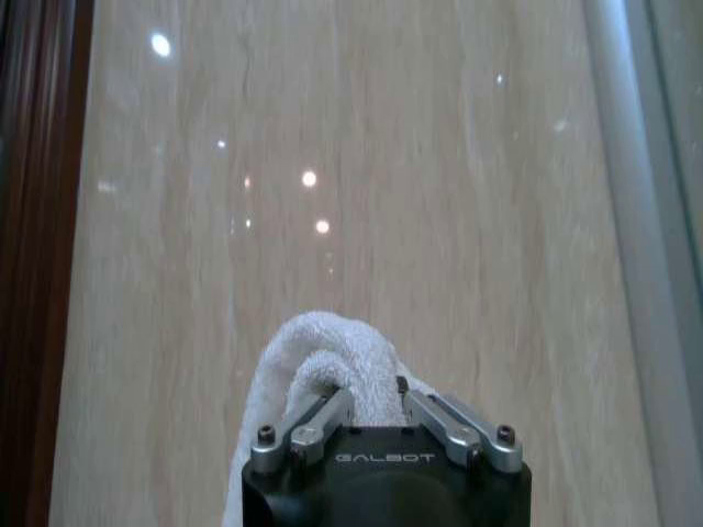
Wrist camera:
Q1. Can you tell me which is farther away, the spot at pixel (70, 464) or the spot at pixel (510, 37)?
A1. spot at pixel (510, 37)

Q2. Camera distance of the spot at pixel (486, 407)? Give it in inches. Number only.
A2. 11.0

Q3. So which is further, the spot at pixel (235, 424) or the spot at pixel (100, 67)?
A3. spot at pixel (100, 67)

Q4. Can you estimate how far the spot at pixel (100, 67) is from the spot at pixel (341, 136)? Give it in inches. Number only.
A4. 9.0

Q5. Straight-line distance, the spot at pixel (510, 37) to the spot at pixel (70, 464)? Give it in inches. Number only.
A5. 18.1

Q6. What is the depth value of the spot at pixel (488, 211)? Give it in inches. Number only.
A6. 12.1

